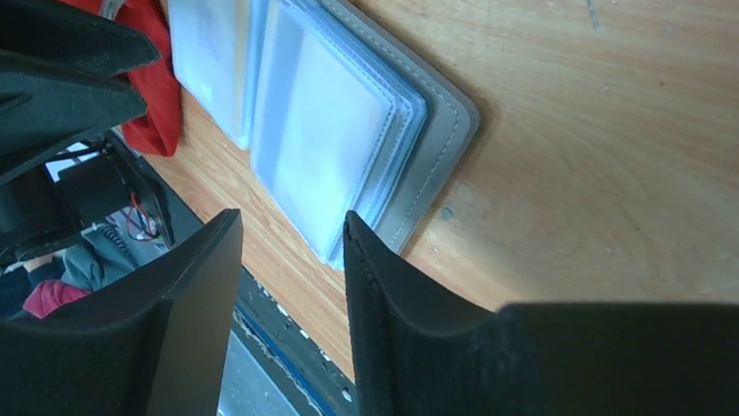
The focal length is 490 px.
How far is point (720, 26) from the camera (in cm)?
7.4
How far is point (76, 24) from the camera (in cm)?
17.5
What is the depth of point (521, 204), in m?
0.12
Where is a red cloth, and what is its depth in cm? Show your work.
Pixel: (54, 293)
Opposite edges: (24, 309), (70, 285)
Apparent size = √((70 − 24)² + (309 − 285)²) = 52 px
Real size ≈ 9.5 cm
Depth = focal length × real size / apparent size = 490 × 9.5 / 52 = 89.5 cm
